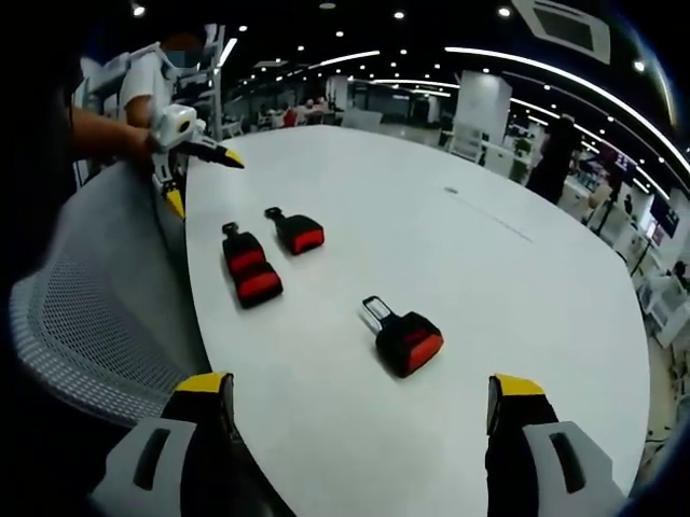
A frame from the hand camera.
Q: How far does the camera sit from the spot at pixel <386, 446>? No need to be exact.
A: About 0.14 meters
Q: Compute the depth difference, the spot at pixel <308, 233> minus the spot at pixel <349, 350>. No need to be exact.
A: About 0.10 meters
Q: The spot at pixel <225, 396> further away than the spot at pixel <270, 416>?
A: No
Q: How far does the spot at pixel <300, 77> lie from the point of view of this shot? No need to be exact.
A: About 4.20 meters
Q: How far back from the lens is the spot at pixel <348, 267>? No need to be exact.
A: About 0.30 meters
